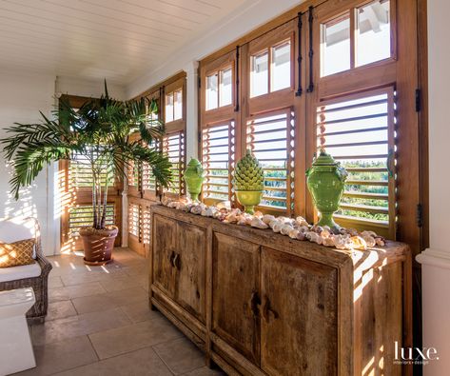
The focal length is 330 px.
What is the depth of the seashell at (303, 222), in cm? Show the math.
Opposite edges: (295, 222), (307, 222)
True span ≈ 7.0 cm
Apparent span = 307 - 295 = 12 px
Depth = focal length · true span / apparent span = 330 · 7.0 / 12 = 192.5 cm
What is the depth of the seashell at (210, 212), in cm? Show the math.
Opposite edges: (202, 210), (217, 212)
True span ≈ 10.9 cm
Apparent span = √((217 - 202)² + (212 - 210)²) = 15 px
Depth = focal length · true span / apparent span = 330 · 10.9 / 15 = 239.8 cm
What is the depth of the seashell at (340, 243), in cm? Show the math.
Opposite edges: (332, 242), (350, 242)
True span ≈ 7.9 cm
Apparent span = 350 - 332 = 18 px
Depth = focal length · true span / apparent span = 330 · 7.9 / 18 = 144.8 cm
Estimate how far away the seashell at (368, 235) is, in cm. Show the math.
Opposite edges: (360, 235), (377, 234)
True span ≈ 8.6 cm
Apparent span = √((377 - 360)² + (235 - 234)²) = 17 px
Depth = focal length · true span / apparent span = 330 · 8.6 / 17 = 166.9 cm
